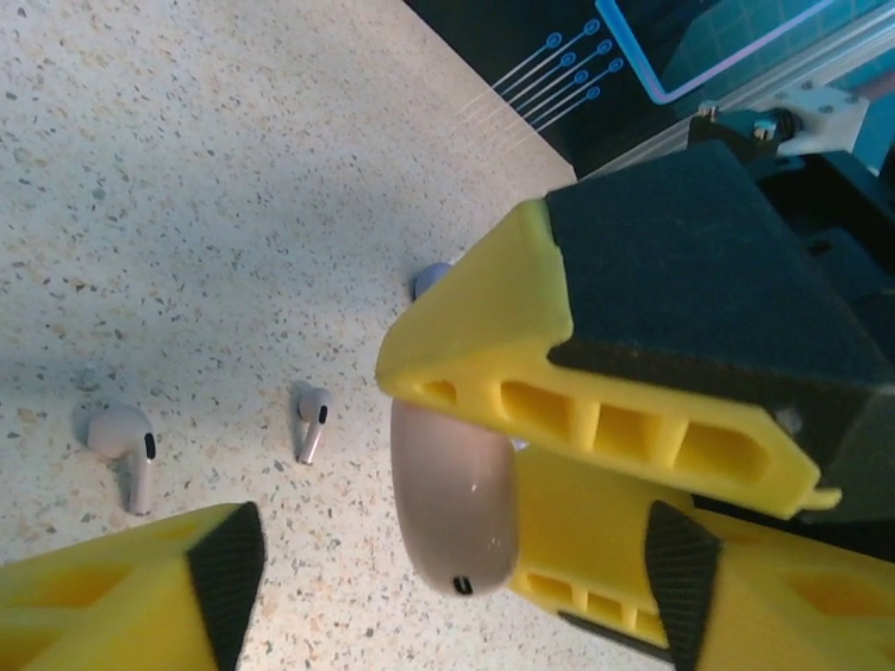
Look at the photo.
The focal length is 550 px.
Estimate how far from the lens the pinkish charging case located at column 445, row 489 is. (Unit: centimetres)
about 8.7 cm
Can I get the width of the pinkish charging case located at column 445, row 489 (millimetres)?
about 21 mm
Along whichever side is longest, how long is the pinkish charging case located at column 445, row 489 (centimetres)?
about 3.1 cm
